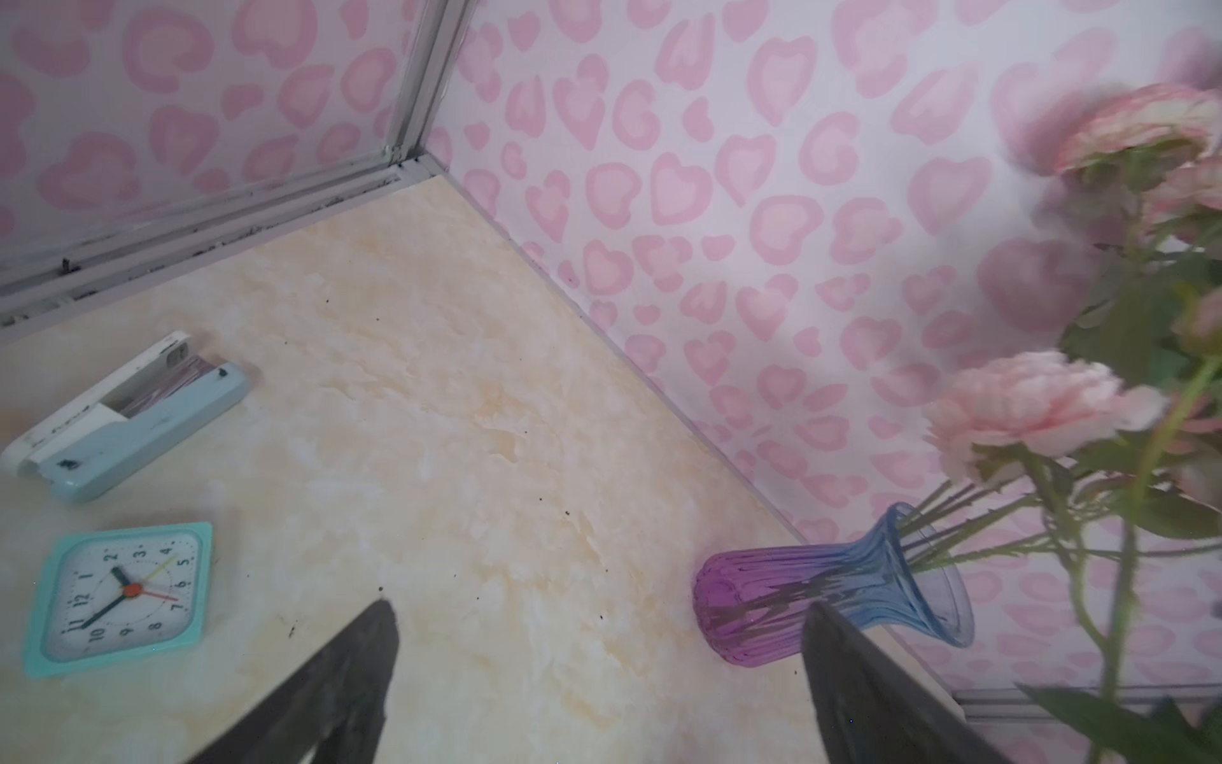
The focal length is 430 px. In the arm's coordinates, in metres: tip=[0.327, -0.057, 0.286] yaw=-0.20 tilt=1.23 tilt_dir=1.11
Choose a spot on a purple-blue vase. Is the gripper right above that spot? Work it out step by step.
Purple-blue vase: pixel (757, 590)
Where the gripper would land: (331, 709)
Error right in the picture ≈ 0.333 m
Error up in the picture ≈ 0.093 m
Picture right, in the arm's axes = (cos(yaw), sin(yaw)) = (cos(-0.20), sin(-0.20)) = (0.980, -0.199)
Picture up, in the arm's axes = (-sin(yaw), cos(yaw)) = (0.199, 0.980)
Move = error right × picture right + error up × picture up = 0.333 × (0.980, -0.199) + 0.093 × (0.199, 0.980) = (0.345, 0.025) m
Target = tip + move = (0.327, -0.057) + (0.345, 0.025) = (0.672, -0.032) m
Length of the move = √(0.345² + 0.025²) = 0.346 m
Lined up (within 0.02 m)? 0.346 ≥ 0.02, so no
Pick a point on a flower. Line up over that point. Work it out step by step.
Flower: pixel (1041, 402)
Where the gripper would land: (331, 709)
Error right in the picture ≈ 0.167 m
Error up in the picture ≈ 0.082 m
Picture right, in the arm's axes = (cos(yaw), sin(yaw)) = (cos(-0.20), sin(-0.20)) = (0.980, -0.199)
Picture up, in the arm's axes = (-sin(yaw), cos(yaw)) = (0.199, 0.980)
Move = error right × picture right + error up × picture up = 0.167 × (0.980, -0.199) + 0.082 × (0.199, 0.980) = (0.180, 0.047) m
Target = tip + move = (0.327, -0.057) + (0.180, 0.047) = (0.507, -0.010) m
Length of the move = √(0.180² + 0.047²) = 0.186 m
Lined up to begin with (within 0.02 m)? 0.186 ≥ 0.02, so no
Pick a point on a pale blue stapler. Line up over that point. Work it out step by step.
Pale blue stapler: pixel (167, 393)
Where the gripper would land: (331, 709)
Error right in the picture ≈ -0.149 m
Error up in the picture ≈ 0.143 m
Picture right, in the arm's axes = (cos(yaw), sin(yaw)) = (cos(-0.20), sin(-0.20)) = (0.980, -0.199)
Picture up, in the arm's axes = (-sin(yaw), cos(yaw)) = (0.199, 0.980)
Move = error right × picture right + error up × picture up = -0.149 × (0.980, -0.199) + 0.143 × (0.199, 0.980) = (-0.118, 0.170) m
Target = tip + move = (0.327, -0.057) + (-0.118, 0.170) = (0.209, 0.113) m
Length of the move = √((-0.118)² + 0.170²) = 0.207 m
Lined up to begin with (within 0.02 m)? 0.207 ≥ 0.02, so no
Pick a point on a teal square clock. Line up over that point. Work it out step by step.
Teal square clock: pixel (121, 598)
Where the gripper would land: (331, 709)
Error right in the picture ≈ -0.117 m
Error up in the picture ≈ 0.038 m
Picture right, in the arm's axes = (cos(yaw), sin(yaw)) = (cos(-0.20), sin(-0.20)) = (0.980, -0.199)
Picture up, in the arm's axes = (-sin(yaw), cos(yaw)) = (0.199, 0.980)
Move = error right × picture right + error up × picture up = -0.117 × (0.980, -0.199) + 0.038 × (0.199, 0.980) = (-0.107, 0.061) m
Target = tip + move = (0.327, -0.057) + (-0.107, 0.061) = (0.220, 0.004) m
Length of the move = √((-0.107)² + 0.061²) = 0.123 m
Lined up to begin with (within 0.02 m)? 0.123 ≥ 0.02, so no
